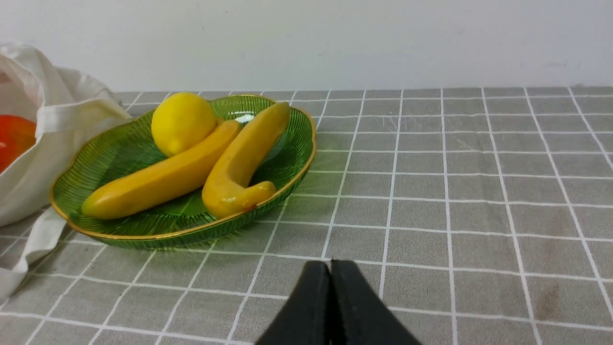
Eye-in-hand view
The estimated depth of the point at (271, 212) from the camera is 41.2 cm.
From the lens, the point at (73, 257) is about 38.1 cm away.
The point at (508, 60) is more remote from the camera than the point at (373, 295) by 48.5 cm.
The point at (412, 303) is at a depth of 32.1 cm.
